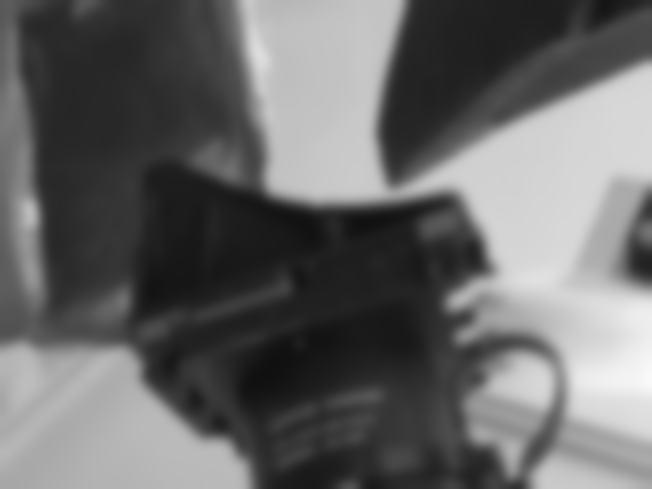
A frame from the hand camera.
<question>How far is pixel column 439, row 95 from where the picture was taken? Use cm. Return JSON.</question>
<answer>{"value_cm": 11.9}</answer>
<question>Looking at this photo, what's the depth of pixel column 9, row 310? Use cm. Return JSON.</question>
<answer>{"value_cm": 21.2}</answer>
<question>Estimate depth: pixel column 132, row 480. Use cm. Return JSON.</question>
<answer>{"value_cm": 75.7}</answer>
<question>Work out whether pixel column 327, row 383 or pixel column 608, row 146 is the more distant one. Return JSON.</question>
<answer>{"value": "pixel column 608, row 146"}</answer>
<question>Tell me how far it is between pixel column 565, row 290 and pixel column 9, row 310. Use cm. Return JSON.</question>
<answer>{"value_cm": 15.1}</answer>
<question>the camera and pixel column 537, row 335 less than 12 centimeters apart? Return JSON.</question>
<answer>{"value": false}</answer>
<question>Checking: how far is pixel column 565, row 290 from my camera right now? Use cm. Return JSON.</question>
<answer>{"value_cm": 20.7}</answer>
